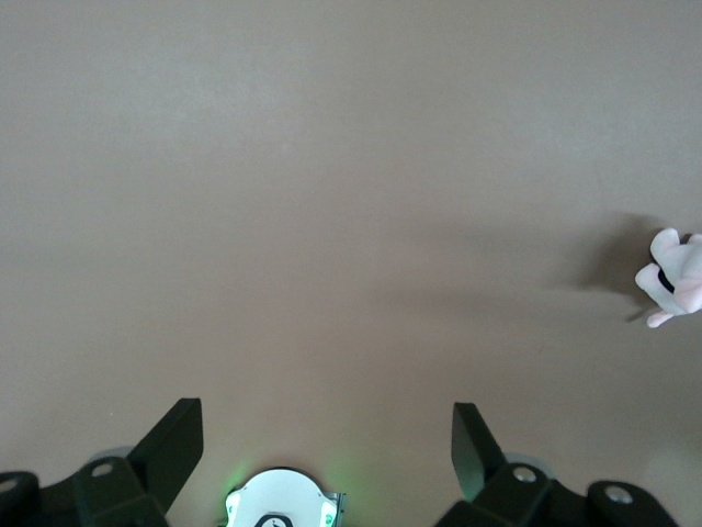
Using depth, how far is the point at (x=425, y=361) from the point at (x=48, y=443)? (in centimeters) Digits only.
61.6

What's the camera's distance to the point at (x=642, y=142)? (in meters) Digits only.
0.563

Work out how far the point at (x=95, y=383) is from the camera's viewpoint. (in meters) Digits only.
0.651

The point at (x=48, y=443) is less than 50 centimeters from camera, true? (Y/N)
N

